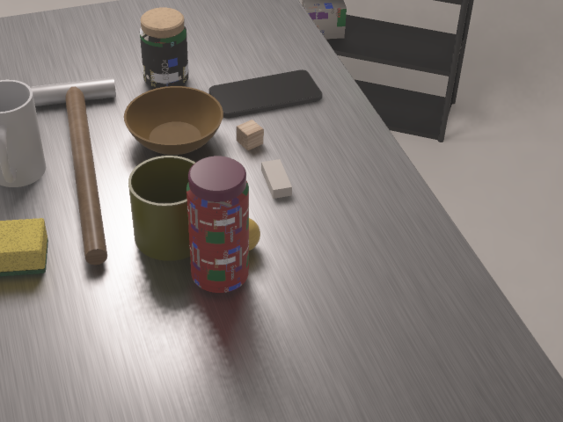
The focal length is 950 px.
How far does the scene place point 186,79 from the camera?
1320mm

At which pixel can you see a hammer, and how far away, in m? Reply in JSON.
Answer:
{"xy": [82, 154], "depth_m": 1.168}

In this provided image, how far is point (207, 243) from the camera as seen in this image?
98.0 cm

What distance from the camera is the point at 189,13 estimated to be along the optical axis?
1471mm

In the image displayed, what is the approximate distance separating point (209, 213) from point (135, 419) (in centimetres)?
21.4

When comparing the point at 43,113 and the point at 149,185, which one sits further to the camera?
the point at 43,113

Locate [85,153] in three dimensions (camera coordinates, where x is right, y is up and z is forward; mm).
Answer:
(-242, 71, 1170)

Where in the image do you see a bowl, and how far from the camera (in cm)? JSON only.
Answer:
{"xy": [173, 119], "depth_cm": 125.7}

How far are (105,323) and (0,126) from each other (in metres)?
0.271

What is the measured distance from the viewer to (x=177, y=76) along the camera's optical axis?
1301mm

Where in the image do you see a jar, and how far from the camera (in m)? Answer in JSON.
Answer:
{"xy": [218, 223], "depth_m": 0.960}

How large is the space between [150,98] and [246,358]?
0.429 metres

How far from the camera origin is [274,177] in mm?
1162

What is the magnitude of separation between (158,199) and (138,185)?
0.148 feet

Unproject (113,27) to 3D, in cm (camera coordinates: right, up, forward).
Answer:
(-25.5, 27.8, 143.5)

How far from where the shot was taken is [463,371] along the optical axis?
964 mm

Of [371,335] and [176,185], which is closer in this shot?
[371,335]

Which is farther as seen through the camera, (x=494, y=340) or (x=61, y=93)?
(x=61, y=93)

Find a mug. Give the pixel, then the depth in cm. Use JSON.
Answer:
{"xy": [19, 136], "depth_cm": 111.3}

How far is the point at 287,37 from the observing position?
1427 mm

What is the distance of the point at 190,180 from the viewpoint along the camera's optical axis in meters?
0.948
